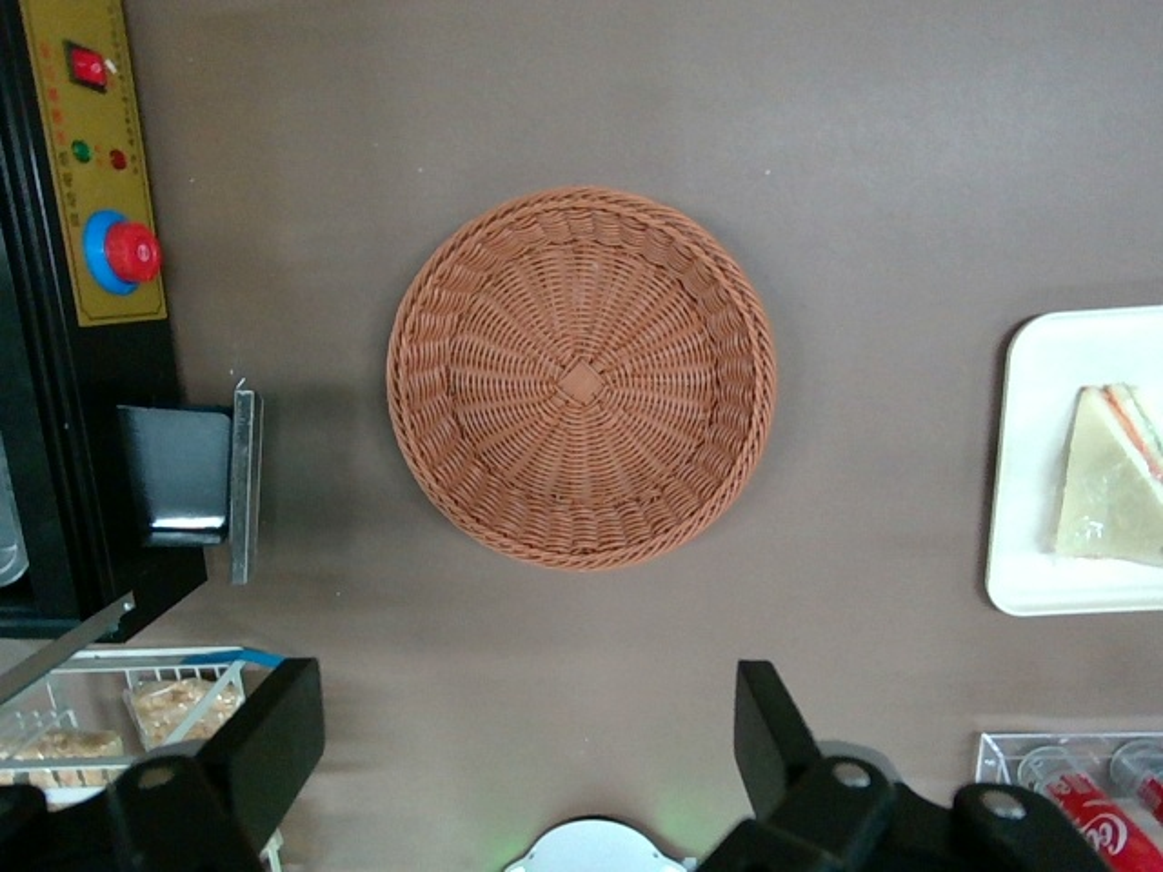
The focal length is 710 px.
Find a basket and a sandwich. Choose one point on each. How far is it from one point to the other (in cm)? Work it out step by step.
Basket: pixel (584, 355), depth: about 56.3 cm
Sandwich: pixel (1113, 489), depth: about 59.0 cm
Gap in the image plane: about 45.9 cm
Depth gap = 59.0 - 56.3 = 2.7 cm
Straight-line distance = sqrt(gap in the image plane^2 + depth gap^2) = sqrt(45.9^2 + 2.7^2) = 46.0 cm
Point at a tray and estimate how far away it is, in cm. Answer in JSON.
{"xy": [1063, 353], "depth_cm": 56.1}
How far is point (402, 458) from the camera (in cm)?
61.0
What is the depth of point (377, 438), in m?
0.60
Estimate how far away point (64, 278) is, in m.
0.45
